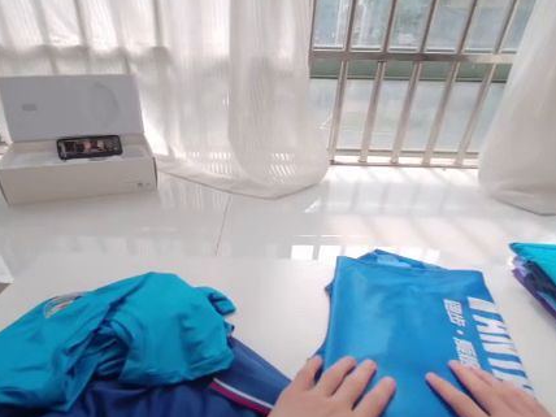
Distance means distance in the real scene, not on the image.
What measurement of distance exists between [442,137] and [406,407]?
1047 millimetres

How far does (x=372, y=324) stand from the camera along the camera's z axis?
0.524 m

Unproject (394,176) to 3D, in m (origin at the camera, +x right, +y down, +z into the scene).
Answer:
(0.365, -0.137, 1.273)

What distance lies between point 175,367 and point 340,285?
0.256 m

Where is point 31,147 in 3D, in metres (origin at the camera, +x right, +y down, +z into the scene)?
(-0.664, -0.220, 1.043)

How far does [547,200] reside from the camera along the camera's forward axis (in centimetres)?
103.2

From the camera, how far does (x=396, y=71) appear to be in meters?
1.083

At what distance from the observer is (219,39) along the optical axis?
3.158ft

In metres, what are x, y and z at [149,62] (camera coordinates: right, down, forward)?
(-0.351, -0.529, 1.044)

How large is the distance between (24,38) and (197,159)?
0.615 meters

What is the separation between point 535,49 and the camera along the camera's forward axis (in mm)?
930

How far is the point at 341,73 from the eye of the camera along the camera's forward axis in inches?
42.24

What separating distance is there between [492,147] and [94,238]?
140.0 centimetres

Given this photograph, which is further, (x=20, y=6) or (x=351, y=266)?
(x=20, y=6)

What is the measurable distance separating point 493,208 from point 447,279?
0.551m

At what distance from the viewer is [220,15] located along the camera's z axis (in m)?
0.918

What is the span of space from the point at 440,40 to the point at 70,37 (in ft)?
3.231

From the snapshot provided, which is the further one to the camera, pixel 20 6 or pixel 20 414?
pixel 20 6

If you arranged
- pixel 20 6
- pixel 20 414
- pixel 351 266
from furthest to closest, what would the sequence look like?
pixel 20 6, pixel 351 266, pixel 20 414

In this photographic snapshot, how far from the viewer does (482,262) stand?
0.780m

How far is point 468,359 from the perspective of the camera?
484 mm

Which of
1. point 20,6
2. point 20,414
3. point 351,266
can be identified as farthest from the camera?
point 20,6
